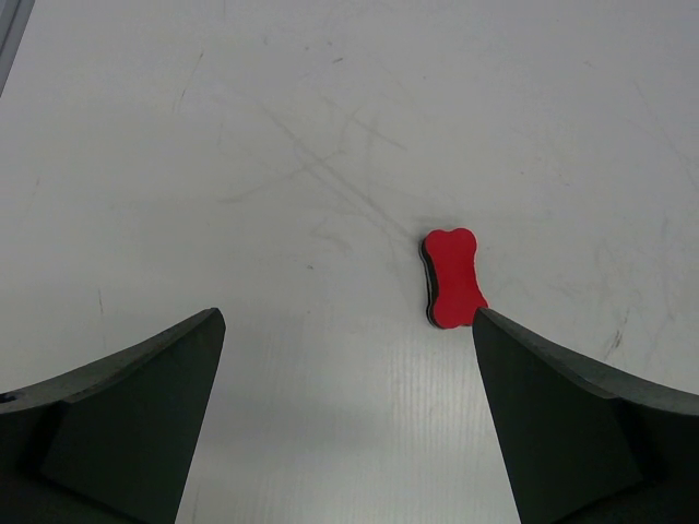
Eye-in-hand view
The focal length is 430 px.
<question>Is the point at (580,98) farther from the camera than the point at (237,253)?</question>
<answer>Yes.</answer>
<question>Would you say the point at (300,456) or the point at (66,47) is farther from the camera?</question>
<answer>The point at (66,47).</answer>
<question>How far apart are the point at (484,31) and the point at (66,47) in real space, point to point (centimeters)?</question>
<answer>35.3 cm.</answer>
